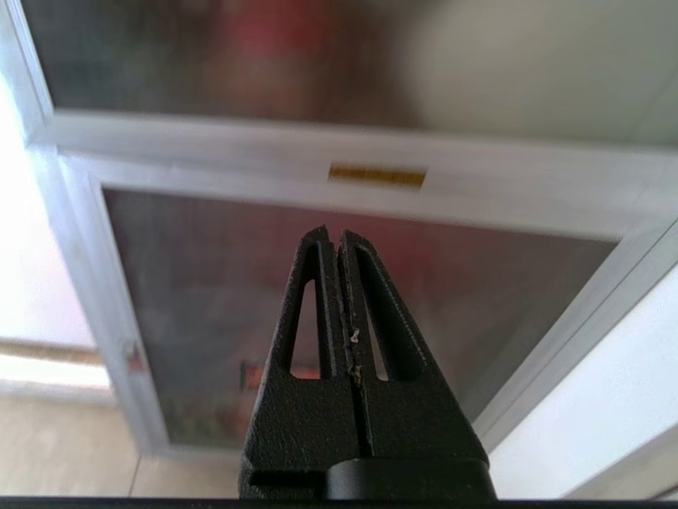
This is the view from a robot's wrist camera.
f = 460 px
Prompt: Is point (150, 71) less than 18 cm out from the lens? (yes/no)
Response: no

